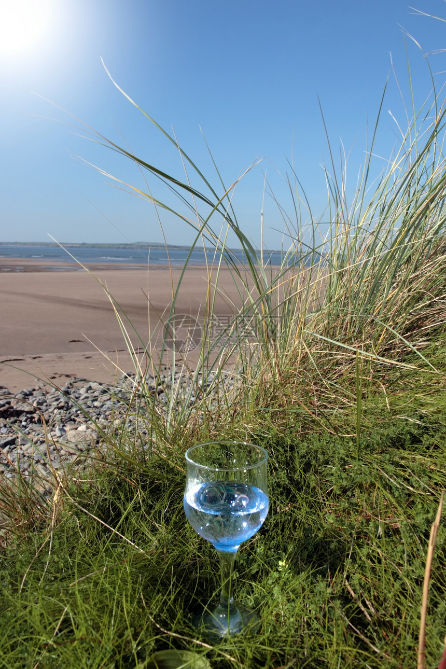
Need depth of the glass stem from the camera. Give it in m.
0.509 meters
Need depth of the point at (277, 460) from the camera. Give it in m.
0.697 meters
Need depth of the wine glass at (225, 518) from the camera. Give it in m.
0.464 meters
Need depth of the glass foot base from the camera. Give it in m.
0.499 meters
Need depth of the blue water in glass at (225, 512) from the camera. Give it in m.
0.473 meters
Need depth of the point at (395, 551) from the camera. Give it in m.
0.538 meters
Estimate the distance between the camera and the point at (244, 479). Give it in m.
0.489 meters
